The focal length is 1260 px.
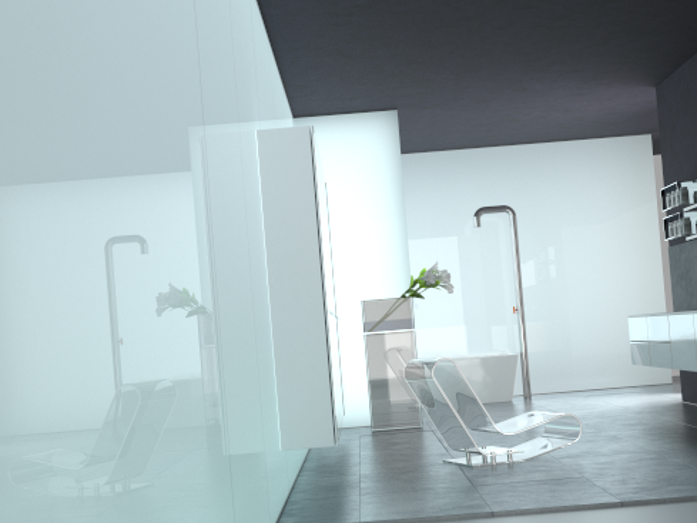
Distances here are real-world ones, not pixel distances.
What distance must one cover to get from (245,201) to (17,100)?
5.04m

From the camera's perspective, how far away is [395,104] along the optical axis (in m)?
15.0

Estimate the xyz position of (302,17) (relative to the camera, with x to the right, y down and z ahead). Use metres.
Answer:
(-0.38, -2.03, 10.64)

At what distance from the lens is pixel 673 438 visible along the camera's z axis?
10.9 m

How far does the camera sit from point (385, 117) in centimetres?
1529

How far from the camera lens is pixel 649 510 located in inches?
281

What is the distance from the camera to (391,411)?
14.3 metres

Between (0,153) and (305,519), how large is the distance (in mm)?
5786

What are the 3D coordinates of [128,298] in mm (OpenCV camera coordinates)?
(-586, 99, 3372)

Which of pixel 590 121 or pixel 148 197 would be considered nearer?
pixel 148 197

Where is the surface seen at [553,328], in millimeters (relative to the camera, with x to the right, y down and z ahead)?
(3083, 1009, 18943)

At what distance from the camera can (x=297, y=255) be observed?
8704 mm

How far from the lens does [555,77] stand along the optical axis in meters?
14.1

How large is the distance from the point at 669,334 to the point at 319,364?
5020 mm

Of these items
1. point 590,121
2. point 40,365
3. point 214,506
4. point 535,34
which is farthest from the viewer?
point 590,121

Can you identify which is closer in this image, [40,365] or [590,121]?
[40,365]

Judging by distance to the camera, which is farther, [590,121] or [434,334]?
[434,334]

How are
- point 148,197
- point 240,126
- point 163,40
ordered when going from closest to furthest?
point 148,197
point 163,40
point 240,126

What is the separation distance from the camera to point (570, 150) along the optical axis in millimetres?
19090

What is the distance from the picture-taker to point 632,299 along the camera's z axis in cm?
1896

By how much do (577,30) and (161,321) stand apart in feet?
28.9

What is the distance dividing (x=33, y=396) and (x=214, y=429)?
8.91 feet

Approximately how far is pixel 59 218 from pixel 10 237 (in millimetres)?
390
